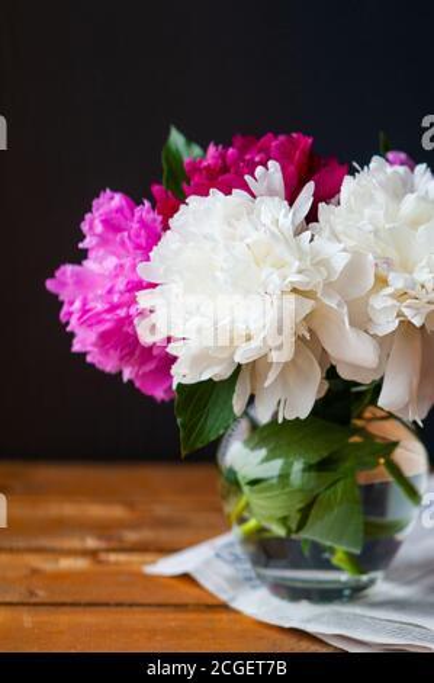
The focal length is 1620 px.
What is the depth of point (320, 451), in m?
1.191
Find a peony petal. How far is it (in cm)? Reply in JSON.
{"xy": [402, 372], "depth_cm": 108.6}
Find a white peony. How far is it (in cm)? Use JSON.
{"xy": [254, 295], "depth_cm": 104.5}
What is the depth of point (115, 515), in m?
1.591
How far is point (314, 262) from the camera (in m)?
1.056
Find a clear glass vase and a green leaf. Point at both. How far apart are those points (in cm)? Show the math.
Clear glass vase: at (295, 488), depth ≈ 120.2 cm
Green leaf: at (299, 439), depth ≈ 120.0 cm
Difference in the image plane ≈ 3.7 cm
Depth difference = 120.2 - 120.0 = 0.2 cm
Total distance = sqrt(difference in the image plane^2 + depth difference^2) = sqrt(3.7^2 + 0.2^2) = 3.7 cm
